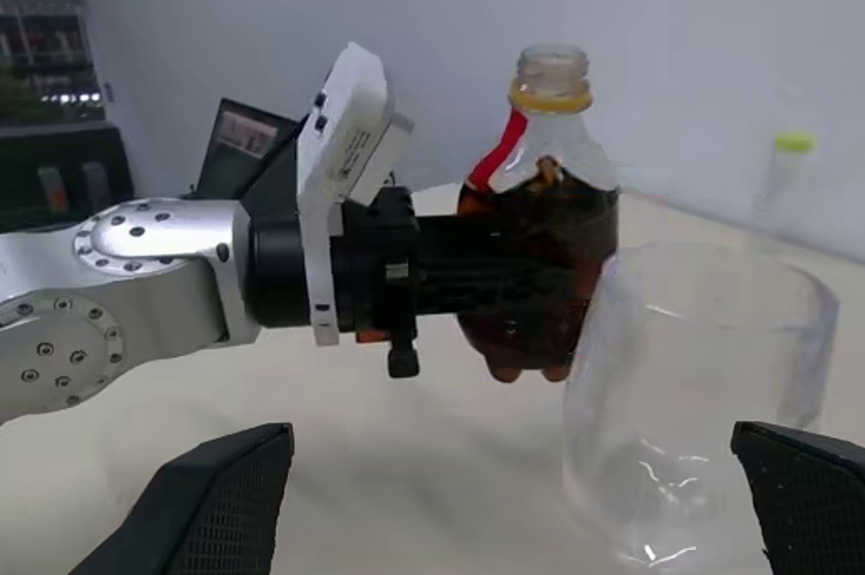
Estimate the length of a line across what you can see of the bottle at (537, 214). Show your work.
True size ≈ 13.3 cm
Endpoints: (537, 47), (537, 368)
Apparent size = 368 - 47 = 321 px
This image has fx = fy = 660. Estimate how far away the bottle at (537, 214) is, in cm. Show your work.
Distance = focal length · true size / apparent size = 660 · 13.3 / 321 = 27.3 cm
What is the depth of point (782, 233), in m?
0.672
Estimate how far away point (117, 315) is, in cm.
24.6
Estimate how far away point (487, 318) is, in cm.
29.1
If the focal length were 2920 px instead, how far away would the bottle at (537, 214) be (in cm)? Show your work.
Distance = focal length · true size / apparent size = 2920 · 13.3 / 321 = 121.0 cm
